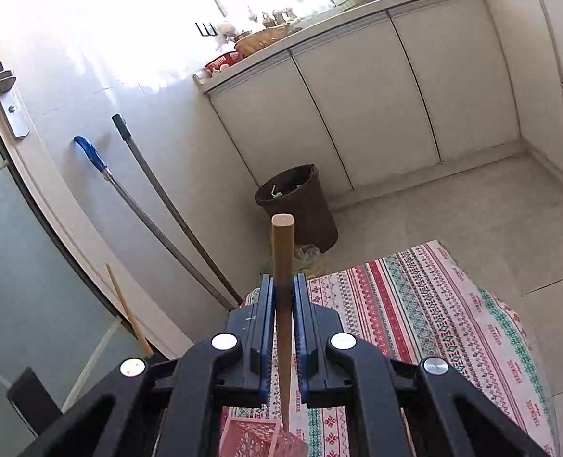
Q: hey which is further back, the pink basket @ (251,447) or the dark bin @ (299,207)
A: The dark bin, by depth.
Q: Tell me how far into the scene point (504,136) sits, measured from the camera.
A: Its depth is about 92.5 cm.
Q: What depth does the camera see point (520,267) at?
A: About 62.5 cm.
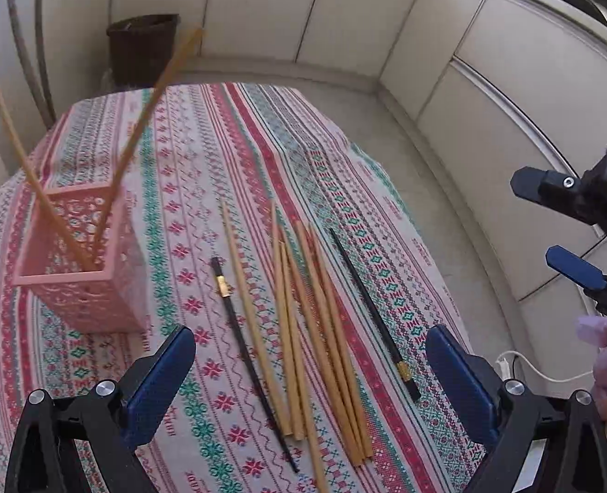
Q: hey which is further back, point (362,130) or the striped tablecloth @ (228,132)
A: Point (362,130), by depth.
Q: Tell me how far into the scene point (468,208) sits, measured from the camera.
A: Its depth is about 77.7 cm.
Q: What depth does the camera see point (287,78) at?
A: About 109.1 cm.
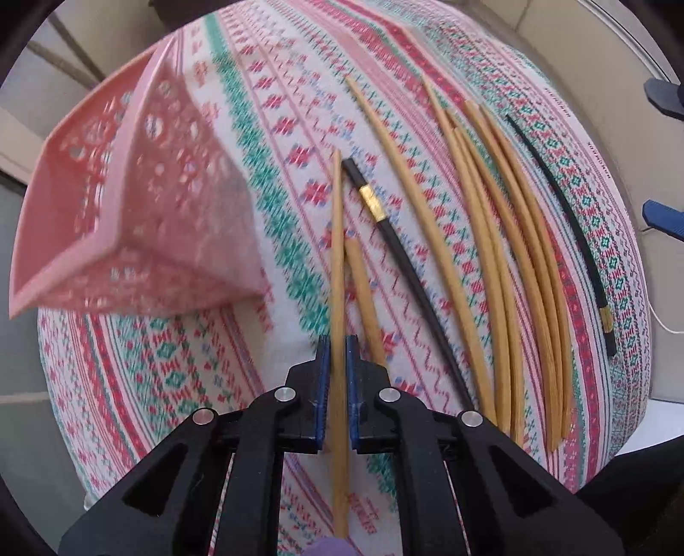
Q: hey which is further back, point (172,470) or point (318,384)
A: Point (318,384), by depth.
Q: Tell me how far into the scene point (309,447) sits, measured from the camera.
A: Its depth is about 6.3 cm.
Q: What depth does the camera see point (477,426) at?
A: About 6.0 cm.
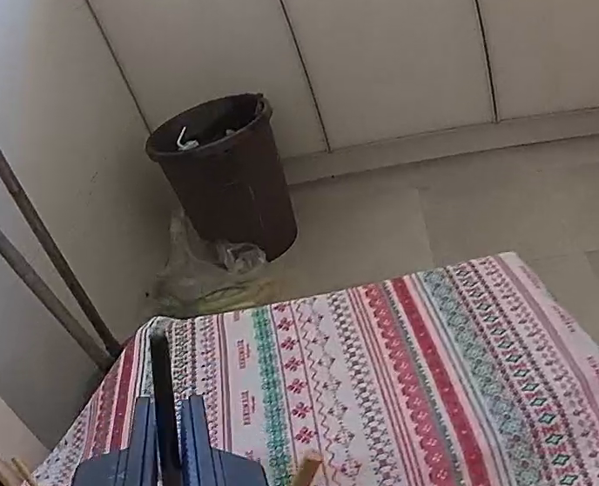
Q: hey which is further back, the patterned cloth @ (483,406) or point (1,191)
A: Point (1,191), by depth.
Q: Tell me how far into the scene point (275,63) sits, measured from the camera.
A: Its depth is about 111.9 cm.
Q: What depth does the camera see point (178,97) at?
A: About 117.8 cm.
